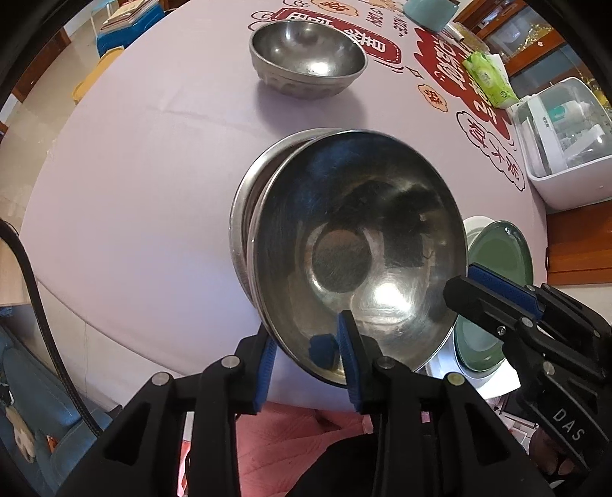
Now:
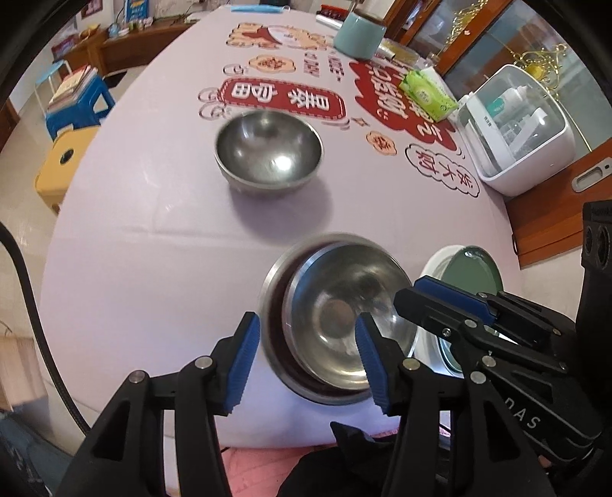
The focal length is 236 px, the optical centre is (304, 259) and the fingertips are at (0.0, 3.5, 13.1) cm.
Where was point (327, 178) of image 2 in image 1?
[367, 104]
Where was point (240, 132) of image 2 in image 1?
[281, 34]
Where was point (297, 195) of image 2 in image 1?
[330, 106]
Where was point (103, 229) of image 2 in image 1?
[118, 107]
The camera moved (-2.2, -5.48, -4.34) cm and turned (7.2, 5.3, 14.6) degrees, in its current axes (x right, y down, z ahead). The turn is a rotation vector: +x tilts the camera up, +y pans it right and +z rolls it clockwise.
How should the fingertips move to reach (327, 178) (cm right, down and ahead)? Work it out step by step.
Match in image 1: (367, 104)
Lens distortion: too large to triangulate
Depth by eye ≈ 28.5 cm
Right of the camera ≈ 3.0 cm
Down from the camera ≈ -10.2 cm
From the fingertips = (right, down, depth) - fingertips = (3.0, -10.2, 28.5) - (0.0, 3.5, 13.1) = (3.0, -13.7, 15.4) cm
Between the fingers? no
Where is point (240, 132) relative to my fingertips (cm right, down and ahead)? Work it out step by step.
Match in image 1: (281, 34)
Lens distortion: too large to triangulate
Depth by eye ≈ 21.7 cm
Right of the camera ≈ -6.9 cm
Down from the camera ≈ -13.5 cm
From the fingertips = (right, down, depth) - fingertips = (-6.9, -13.5, 21.7) - (0.0, 3.5, 13.1) = (-6.9, -17.0, 8.6) cm
Between the fingers? no
